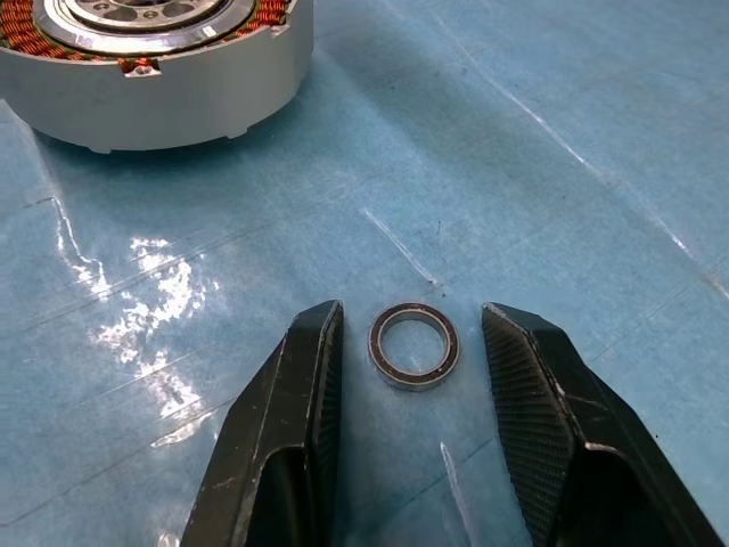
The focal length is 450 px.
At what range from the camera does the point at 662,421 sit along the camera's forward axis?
0.10 m

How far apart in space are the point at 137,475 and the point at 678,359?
0.411 feet

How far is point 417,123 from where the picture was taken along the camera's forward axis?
0.15 m

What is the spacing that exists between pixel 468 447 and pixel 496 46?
16.0 centimetres

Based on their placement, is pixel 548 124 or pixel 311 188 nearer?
pixel 311 188

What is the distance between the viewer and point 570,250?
0.13 m

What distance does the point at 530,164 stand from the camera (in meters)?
0.14

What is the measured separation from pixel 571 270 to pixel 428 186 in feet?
0.15

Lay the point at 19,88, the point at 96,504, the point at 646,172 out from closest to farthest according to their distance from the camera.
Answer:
the point at 96,504, the point at 19,88, the point at 646,172

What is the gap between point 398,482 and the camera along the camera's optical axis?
0.09 metres

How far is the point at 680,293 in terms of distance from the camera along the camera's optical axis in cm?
12.0

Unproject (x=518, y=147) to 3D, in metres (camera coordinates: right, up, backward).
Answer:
(0.052, 0.043, -0.148)

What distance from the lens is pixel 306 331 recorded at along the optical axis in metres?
0.08

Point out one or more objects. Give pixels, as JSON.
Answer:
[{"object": "small dark ring", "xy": [412, 345]}]

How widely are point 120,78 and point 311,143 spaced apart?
56mm

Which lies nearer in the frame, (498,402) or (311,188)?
(498,402)

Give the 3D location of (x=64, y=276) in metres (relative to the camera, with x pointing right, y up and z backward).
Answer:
(-0.075, 0.000, -0.112)

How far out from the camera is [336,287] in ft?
0.37
